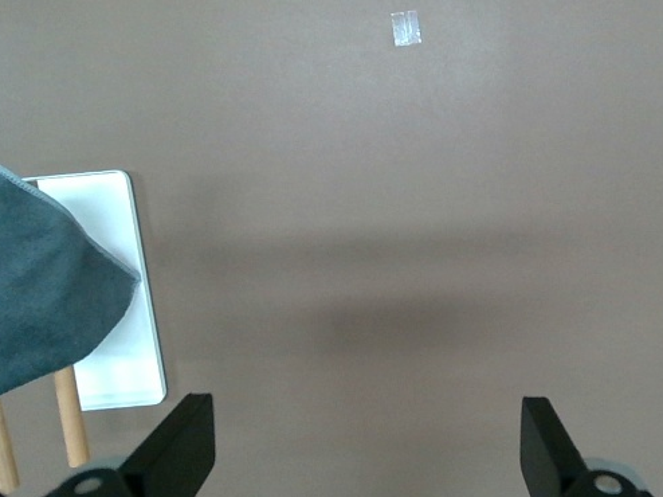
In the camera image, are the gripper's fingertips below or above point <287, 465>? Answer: above
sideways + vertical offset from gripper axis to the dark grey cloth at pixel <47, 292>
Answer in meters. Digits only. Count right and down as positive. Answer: (-0.264, 0.022)
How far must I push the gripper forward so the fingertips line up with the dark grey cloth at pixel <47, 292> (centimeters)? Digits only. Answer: 23.2
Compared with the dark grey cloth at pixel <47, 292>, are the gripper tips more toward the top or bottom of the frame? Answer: bottom
